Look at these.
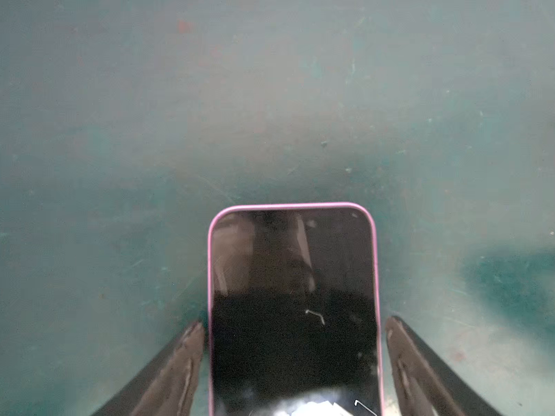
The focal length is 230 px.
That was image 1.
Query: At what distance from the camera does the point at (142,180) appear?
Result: roughly 110 millimetres
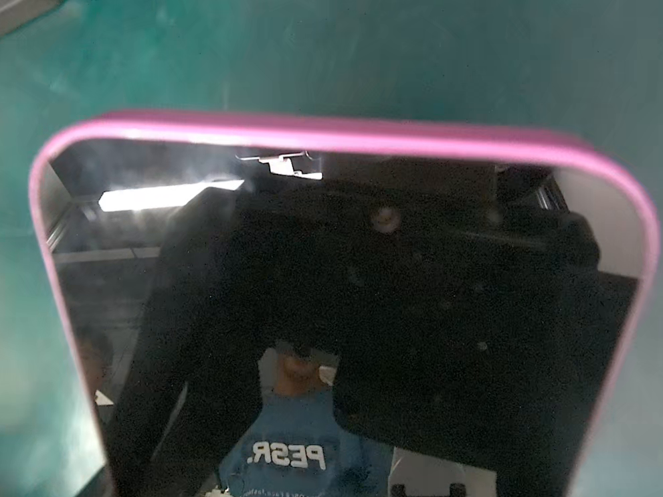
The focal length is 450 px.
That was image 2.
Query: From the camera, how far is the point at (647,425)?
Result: roughly 105 millimetres
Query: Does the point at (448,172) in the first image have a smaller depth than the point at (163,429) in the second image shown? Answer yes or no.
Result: no
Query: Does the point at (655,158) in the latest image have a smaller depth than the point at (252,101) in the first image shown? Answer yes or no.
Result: yes
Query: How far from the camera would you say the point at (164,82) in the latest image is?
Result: roughly 105 millimetres
